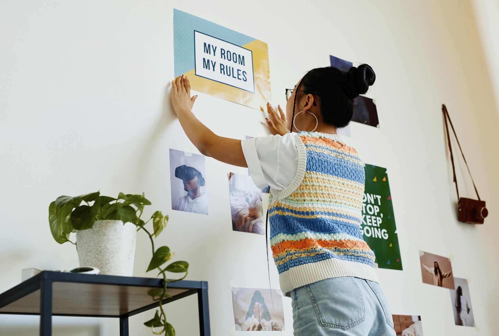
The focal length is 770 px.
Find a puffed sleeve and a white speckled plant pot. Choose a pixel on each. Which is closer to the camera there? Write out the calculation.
Puffed sleeve: pixel (276, 161), depth: about 276.6 cm
White speckled plant pot: pixel (108, 247), depth: about 244.0 cm
Compare the depths: 244.0 < 276.6
Answer: white speckled plant pot
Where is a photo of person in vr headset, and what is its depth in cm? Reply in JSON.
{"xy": [192, 190], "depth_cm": 313.9}
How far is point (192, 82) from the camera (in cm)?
329.9
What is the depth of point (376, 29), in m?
4.34
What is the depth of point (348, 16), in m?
4.21
